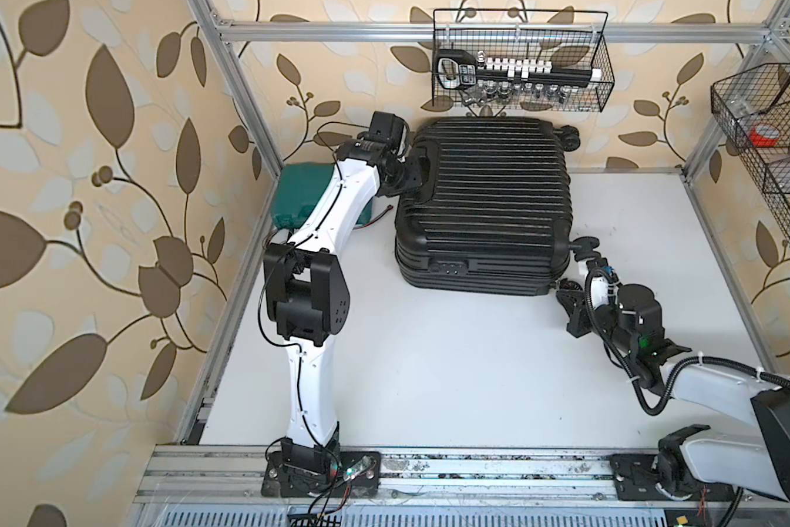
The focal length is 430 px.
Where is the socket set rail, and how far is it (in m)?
(524, 74), 0.828 m
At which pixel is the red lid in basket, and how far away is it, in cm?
(766, 135), 82.6 cm
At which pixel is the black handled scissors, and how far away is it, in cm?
(452, 74), 88.2 cm
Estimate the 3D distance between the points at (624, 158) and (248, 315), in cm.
106.5
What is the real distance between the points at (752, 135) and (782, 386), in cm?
53.7
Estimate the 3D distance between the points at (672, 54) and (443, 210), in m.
0.647
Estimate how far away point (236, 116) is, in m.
1.088
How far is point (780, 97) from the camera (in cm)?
87.9
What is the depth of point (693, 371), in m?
0.589
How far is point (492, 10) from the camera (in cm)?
92.4
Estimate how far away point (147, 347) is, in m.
0.776
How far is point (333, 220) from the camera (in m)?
0.590
